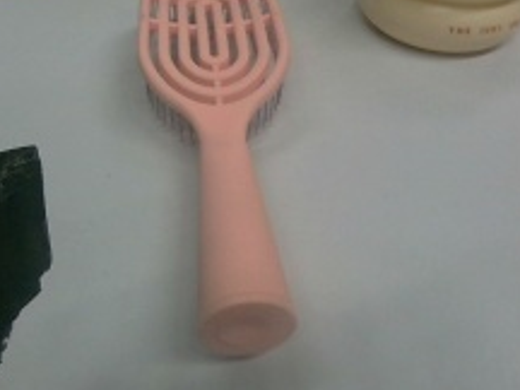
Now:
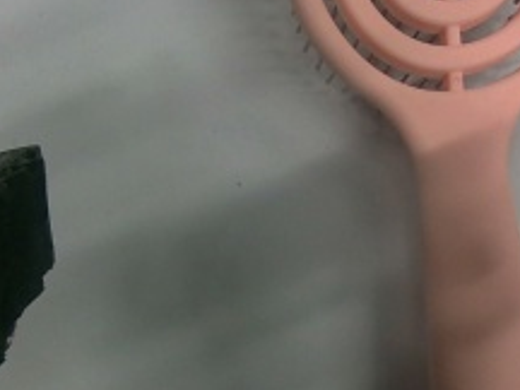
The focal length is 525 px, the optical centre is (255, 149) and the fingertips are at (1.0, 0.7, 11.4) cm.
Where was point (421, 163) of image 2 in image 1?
[201, 135]
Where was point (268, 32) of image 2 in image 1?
[139, 118]
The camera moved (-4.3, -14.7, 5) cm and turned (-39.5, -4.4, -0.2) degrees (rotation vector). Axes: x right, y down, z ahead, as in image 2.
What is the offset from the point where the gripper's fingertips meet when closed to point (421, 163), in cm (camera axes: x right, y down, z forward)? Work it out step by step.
In image 1: (201, 135)
Lens distortion: small
Without the rotation = (201, 135) rotated by (39.5, 4.4, 0.2) degrees = (233, -307)
Shift in y = -307 - 163 = -470 px
Pixels from centre = -307 - 149 = -456 px
Depth = (focal length × move down - pixels from centre × move ahead) / shift = (525 × (-14.7) - (-456) × 5) / (-470) = (-7717.5 - (-2280)) / (-470) = -5437.5 / (-470) = 11.6 cm
Right of the camera = (x - centre x) × depth / focal length = (421 - 255) × 11.6 / 525 = 3.7 cm
Down from the camera = (y - centre y) × depth / focal length = (163 - 149) × 11.6 / 525 = 0.3 cm
Offset = (right, down, depth) - fingertips = (3.7, 0.3, 11.6) - (1.0, 0.7, 11.4) = (2.7, -0.4, 0.2) cm
Between the fingers? maybe
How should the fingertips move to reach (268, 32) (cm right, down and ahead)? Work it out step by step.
In image 1: (139, 118)
Lens distortion: small
Without the rotation = (139, 118) rotated by (39.5, 4.4, 0.2) degrees = (150, -334)
Shift in y = -334 - 32 = -366 px
Pixels from centre = -334 - 149 = -483 px
Depth = (focal length × move down - pixels from centre × move ahead) / shift = (525 × (-14.7) - (-483) × 5) / (-366) = (-7717.5 - (-2415)) / (-366) = -5302.5 / (-366) = 14.5 cm
Right of the camera = (x - centre x) × depth / focal length = (268 - 255) × 14.5 / 525 = 0.4 cm
Down from the camera = (y - centre y) × depth / focal length = (32 - 149) × 14.5 / 525 = -3.2 cm
Offset = (right, down, depth) - fingertips = (0.4, -3.2, 14.5) - (1.0, 0.7, 11.4) = (-0.6, -3.9, 3.1) cm
Between the fingers? no
